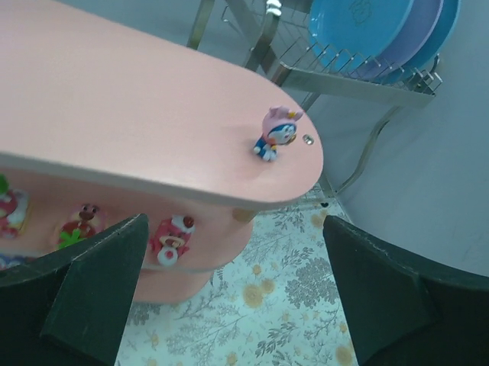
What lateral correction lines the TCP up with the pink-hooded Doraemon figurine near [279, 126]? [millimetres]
34 to the right

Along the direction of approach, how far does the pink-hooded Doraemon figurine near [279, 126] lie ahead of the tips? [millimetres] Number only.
110

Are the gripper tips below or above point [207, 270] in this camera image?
above

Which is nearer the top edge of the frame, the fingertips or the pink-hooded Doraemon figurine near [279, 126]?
the pink-hooded Doraemon figurine near [279, 126]

